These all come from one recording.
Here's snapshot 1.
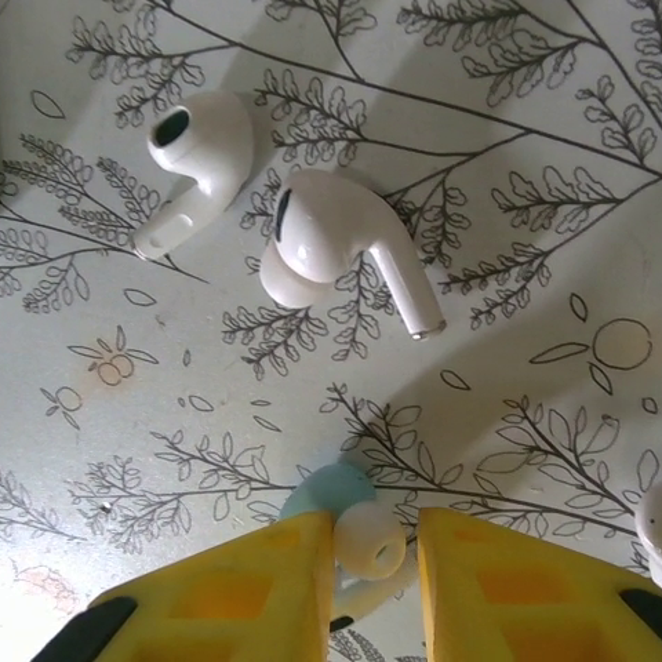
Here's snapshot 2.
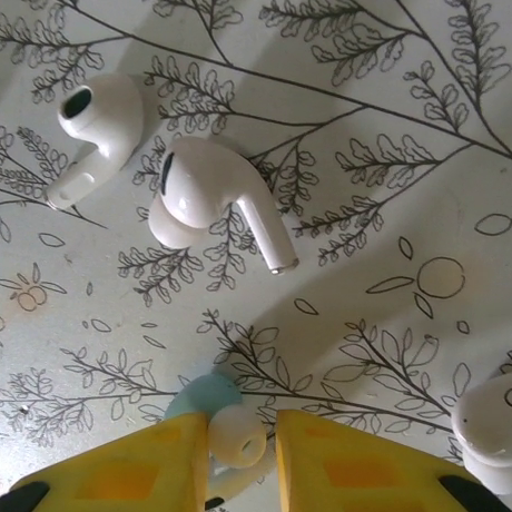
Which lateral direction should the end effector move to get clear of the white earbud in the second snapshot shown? Right.
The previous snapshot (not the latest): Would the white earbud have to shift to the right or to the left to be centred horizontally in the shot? Right.
